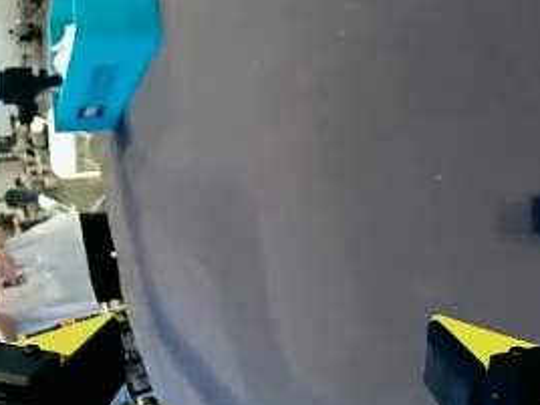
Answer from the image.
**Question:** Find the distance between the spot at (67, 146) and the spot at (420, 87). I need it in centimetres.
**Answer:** ~229.7 centimeters

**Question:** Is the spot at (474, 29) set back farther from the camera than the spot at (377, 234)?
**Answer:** no

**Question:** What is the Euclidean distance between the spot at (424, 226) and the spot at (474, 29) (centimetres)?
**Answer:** ~13.1 centimeters

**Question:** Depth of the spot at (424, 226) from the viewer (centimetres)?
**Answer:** ~27.0 centimeters

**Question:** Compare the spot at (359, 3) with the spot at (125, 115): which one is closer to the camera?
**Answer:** the spot at (359, 3)

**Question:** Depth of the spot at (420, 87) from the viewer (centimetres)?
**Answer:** ~25.4 centimeters

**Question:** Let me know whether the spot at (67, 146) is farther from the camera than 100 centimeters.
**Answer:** yes

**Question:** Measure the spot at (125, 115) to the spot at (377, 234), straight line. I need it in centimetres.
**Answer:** ~64.8 centimeters

